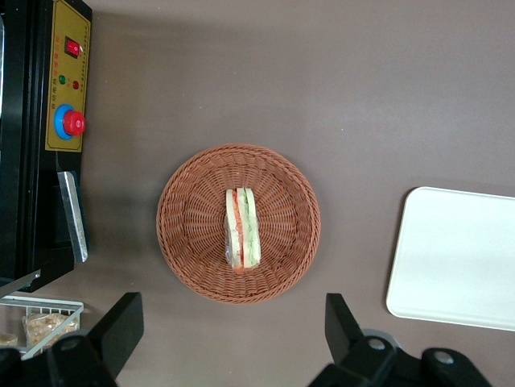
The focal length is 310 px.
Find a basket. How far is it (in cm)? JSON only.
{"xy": [186, 218], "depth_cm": 59.9}
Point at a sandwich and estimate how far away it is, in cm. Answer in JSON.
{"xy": [242, 230], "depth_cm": 51.6}
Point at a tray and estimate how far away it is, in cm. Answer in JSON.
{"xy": [459, 258], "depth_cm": 60.5}
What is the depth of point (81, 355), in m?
0.098
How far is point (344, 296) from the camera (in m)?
0.625
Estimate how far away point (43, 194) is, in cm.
48.8
